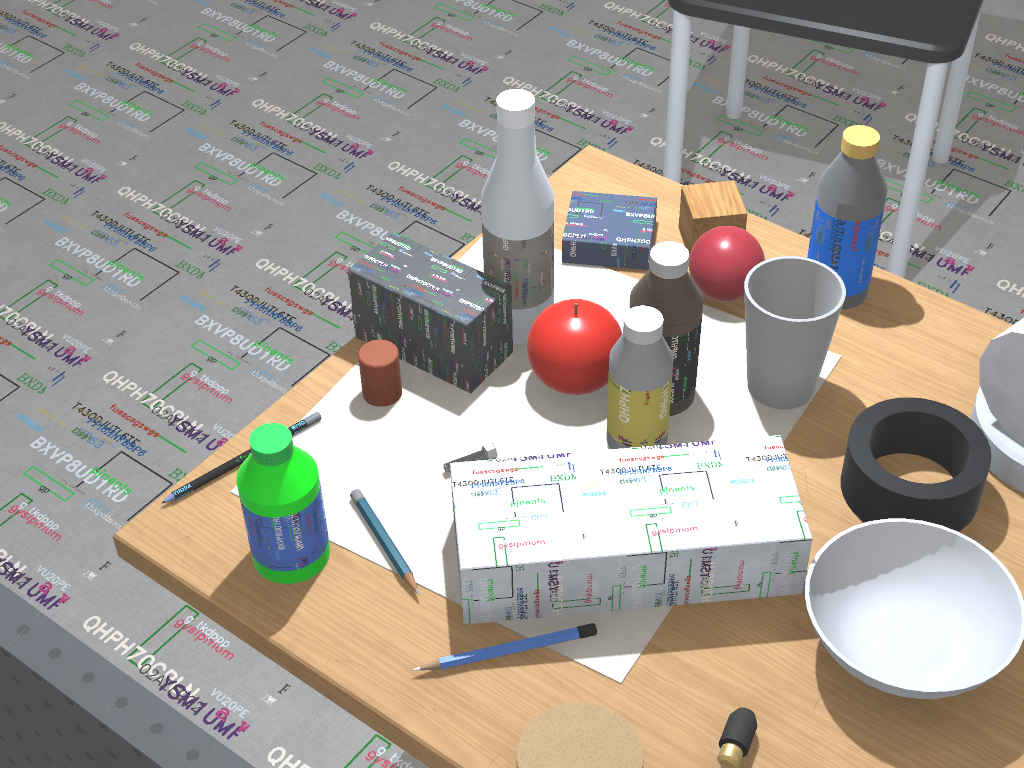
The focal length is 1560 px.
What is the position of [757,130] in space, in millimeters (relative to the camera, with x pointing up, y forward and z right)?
(461, 2830, 446)

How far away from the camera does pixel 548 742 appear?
106.0 centimetres

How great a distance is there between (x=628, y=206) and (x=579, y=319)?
219 mm

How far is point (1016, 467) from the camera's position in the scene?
1.204 metres

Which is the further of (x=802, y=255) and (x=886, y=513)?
(x=802, y=255)

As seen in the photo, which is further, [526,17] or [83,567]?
[526,17]

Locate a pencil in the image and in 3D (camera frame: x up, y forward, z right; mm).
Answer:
(384, 539), at (-118, 1184, -97)

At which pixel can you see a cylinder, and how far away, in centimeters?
[380,373], 127.0 centimeters

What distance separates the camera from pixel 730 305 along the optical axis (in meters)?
1.384

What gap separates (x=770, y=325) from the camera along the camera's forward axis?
3.994ft

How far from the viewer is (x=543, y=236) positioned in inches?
50.33

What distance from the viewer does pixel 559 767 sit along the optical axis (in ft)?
3.431

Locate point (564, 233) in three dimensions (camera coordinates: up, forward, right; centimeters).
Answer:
(13.7, 141.5, 4.8)

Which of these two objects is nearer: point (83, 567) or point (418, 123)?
point (83, 567)

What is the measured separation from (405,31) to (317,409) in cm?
193.5

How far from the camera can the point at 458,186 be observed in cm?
272.5

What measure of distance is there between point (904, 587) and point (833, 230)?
0.331 meters

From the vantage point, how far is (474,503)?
1134mm

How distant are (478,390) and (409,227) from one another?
137.0cm
